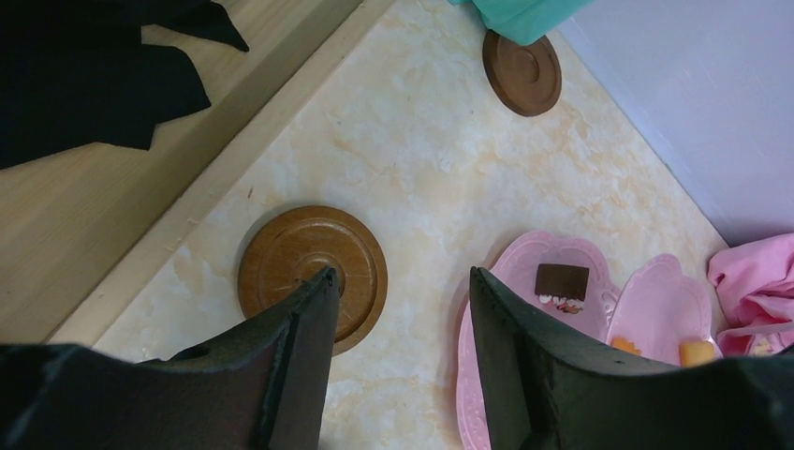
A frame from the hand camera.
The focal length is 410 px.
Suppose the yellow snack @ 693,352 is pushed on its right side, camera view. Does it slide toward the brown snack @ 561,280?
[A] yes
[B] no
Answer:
A
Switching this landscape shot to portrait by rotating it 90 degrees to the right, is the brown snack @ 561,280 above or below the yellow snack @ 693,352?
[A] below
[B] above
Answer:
B
